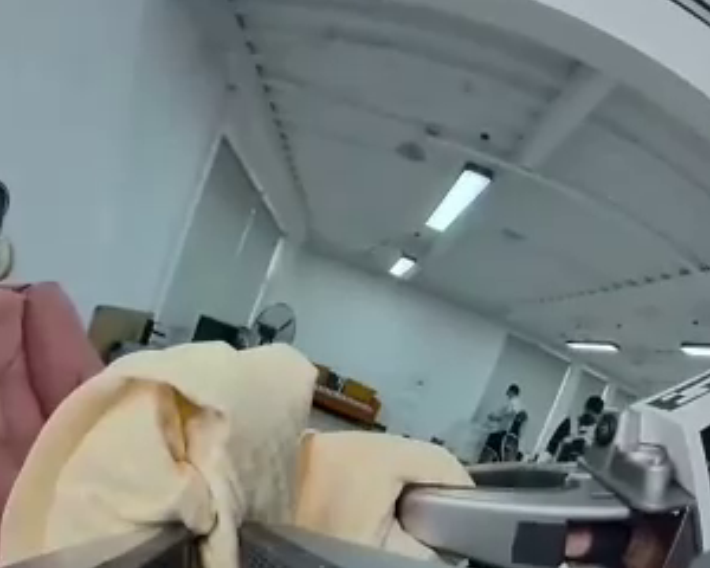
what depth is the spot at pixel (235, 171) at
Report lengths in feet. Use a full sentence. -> From the viewpoint of this photo, the spot at pixel (235, 171) is 11.5 feet away.
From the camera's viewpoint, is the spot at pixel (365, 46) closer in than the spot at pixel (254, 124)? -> yes
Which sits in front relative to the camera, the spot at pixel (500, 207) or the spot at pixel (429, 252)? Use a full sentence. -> Of the two, the spot at pixel (500, 207) and the spot at pixel (429, 252), the one nearest the camera is the spot at pixel (500, 207).
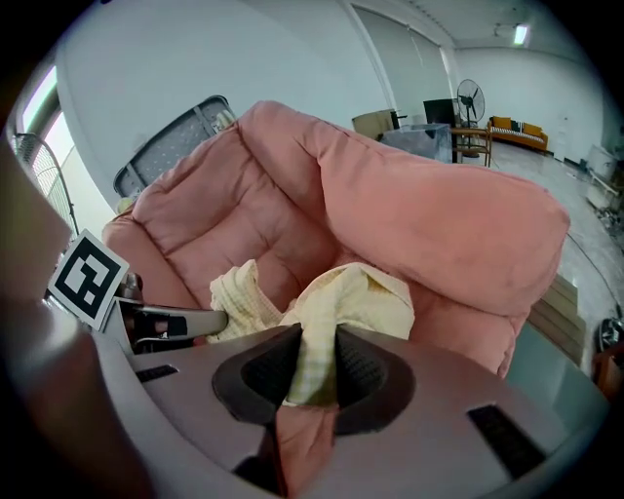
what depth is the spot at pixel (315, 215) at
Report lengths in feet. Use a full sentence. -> From the viewpoint of this photo, the spot at pixel (315, 215) is 1.2 feet away.
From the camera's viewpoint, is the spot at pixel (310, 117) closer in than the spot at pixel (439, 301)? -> no
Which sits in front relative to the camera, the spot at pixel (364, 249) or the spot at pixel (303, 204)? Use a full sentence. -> Of the two, the spot at pixel (364, 249) and the spot at pixel (303, 204), the one nearest the camera is the spot at pixel (364, 249).
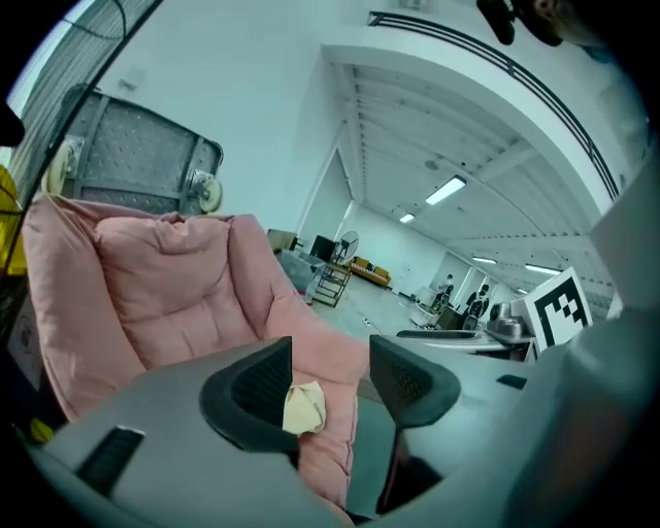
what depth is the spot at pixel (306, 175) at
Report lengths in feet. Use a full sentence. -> From the viewpoint of this photo, the spot at pixel (306, 175) is 5.7 feet away.
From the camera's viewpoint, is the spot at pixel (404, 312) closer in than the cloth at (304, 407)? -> no
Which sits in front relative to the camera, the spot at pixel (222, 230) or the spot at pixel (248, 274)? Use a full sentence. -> Of the two, the spot at pixel (222, 230) and the spot at pixel (248, 274), the one nearest the camera is the spot at pixel (222, 230).
